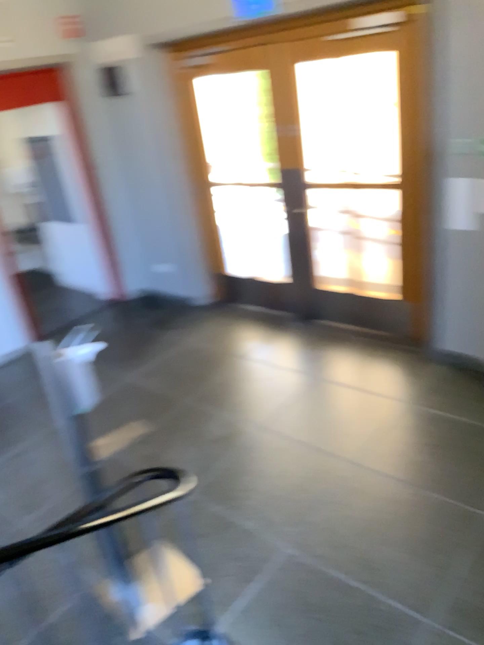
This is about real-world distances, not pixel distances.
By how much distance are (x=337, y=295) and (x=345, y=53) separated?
5.99 ft

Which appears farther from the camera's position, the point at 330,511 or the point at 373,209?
the point at 373,209

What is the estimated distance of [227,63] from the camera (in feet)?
13.9

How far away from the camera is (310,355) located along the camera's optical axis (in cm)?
427

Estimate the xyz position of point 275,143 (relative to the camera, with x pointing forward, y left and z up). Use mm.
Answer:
(4273, -268, 1357)

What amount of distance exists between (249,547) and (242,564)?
109mm

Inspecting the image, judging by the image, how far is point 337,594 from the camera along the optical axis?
2.37 meters

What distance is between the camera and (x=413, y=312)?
4020mm

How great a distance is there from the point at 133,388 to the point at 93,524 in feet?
4.66

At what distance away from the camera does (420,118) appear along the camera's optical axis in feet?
11.1

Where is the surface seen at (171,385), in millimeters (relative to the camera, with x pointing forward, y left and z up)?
(4160, 534, -539)

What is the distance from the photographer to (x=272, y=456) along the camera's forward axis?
10.7ft

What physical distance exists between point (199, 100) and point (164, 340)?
6.92ft

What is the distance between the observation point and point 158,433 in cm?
364

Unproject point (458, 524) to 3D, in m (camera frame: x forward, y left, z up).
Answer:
(2.61, -1.05, -1.01)

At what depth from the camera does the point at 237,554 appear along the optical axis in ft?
8.69

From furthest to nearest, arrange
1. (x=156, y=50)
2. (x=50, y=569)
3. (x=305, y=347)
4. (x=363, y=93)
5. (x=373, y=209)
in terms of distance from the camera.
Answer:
(x=156, y=50) > (x=305, y=347) > (x=373, y=209) > (x=363, y=93) > (x=50, y=569)

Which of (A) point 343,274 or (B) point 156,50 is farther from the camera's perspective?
(B) point 156,50

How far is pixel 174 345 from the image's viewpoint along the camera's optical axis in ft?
15.8

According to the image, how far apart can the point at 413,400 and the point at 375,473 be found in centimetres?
75

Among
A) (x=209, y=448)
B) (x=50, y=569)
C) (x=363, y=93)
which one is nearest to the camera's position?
(x=50, y=569)

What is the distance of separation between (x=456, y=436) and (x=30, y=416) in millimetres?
3013

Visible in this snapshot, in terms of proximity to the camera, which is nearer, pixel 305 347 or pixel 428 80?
pixel 428 80
